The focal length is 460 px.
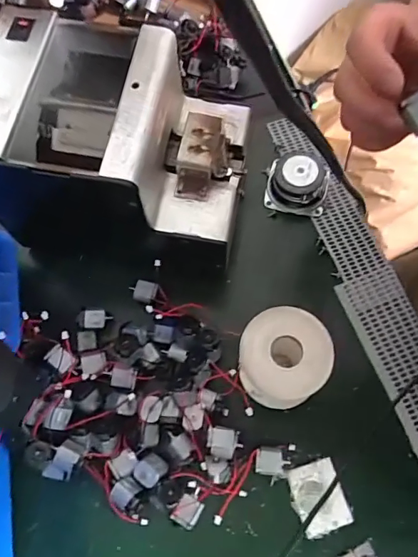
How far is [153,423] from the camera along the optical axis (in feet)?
1.14

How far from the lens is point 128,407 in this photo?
345 mm

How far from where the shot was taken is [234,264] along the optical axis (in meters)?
0.43

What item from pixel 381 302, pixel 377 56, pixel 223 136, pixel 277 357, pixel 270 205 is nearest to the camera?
pixel 377 56

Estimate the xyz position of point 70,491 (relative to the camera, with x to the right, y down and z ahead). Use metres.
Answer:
(-0.101, 0.156, 0.343)

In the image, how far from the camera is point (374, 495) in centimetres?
34.1

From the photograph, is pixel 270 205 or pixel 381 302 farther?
pixel 270 205

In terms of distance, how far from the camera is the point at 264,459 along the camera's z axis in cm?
33.9

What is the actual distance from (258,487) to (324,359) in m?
0.11

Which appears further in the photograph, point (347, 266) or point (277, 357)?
point (347, 266)

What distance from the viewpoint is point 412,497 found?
1.111ft

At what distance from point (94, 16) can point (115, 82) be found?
201 mm

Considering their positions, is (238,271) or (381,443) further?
(238,271)

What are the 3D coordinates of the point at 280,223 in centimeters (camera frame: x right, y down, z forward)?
(6.6, -5.1, 42.3)

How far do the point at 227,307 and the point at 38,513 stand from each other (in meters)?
0.22

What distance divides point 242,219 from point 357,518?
10.21 inches

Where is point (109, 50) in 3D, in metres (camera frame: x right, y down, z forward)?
(-0.071, -0.164, 0.335)

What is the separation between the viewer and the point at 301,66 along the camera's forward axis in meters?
0.94

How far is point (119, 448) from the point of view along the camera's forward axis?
348mm

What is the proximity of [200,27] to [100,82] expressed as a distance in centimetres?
14.3

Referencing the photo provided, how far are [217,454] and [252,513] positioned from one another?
5.5 cm

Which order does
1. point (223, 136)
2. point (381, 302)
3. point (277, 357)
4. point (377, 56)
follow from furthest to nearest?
point (381, 302) > point (223, 136) > point (277, 357) > point (377, 56)

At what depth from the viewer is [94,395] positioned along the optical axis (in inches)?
14.12
